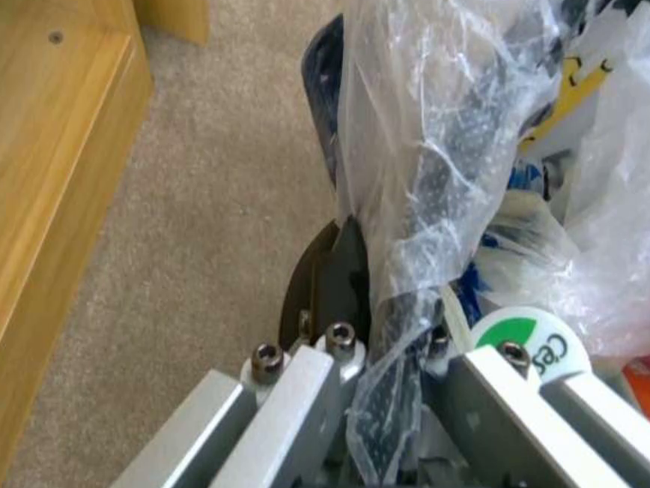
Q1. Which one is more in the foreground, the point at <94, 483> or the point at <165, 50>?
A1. point at <94, 483>

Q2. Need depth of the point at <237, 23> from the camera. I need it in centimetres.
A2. 57.1

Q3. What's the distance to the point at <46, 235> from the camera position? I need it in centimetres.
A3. 33.6

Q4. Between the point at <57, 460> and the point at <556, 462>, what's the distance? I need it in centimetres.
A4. 45.0

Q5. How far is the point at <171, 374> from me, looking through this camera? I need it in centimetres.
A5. 40.4

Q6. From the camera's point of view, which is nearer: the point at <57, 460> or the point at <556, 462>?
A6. point at <556, 462>

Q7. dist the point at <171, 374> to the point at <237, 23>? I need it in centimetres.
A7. 40.5

